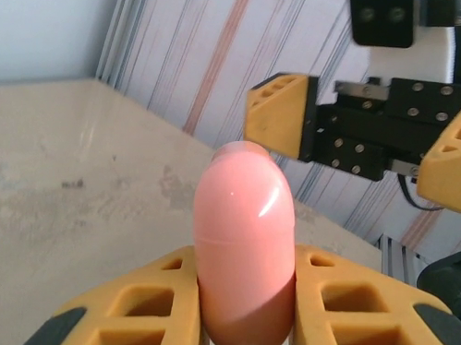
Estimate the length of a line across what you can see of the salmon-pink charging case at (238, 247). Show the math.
Physical span ≈ 2.0 cm
Edges: (195, 247), (294, 247)
Span in the image = 294 - 195 = 99 px
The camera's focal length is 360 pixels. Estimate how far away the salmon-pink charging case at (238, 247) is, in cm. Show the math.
Distance from the camera = focal length * physical span / span in the image = 360 * 2.0 / 99 = 7.3 cm
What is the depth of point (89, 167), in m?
0.520
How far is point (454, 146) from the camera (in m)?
0.145
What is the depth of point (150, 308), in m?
0.073
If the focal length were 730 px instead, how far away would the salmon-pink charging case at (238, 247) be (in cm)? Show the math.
Distance from the camera = focal length * physical span / span in the image = 730 * 2.0 / 99 = 14.7 cm
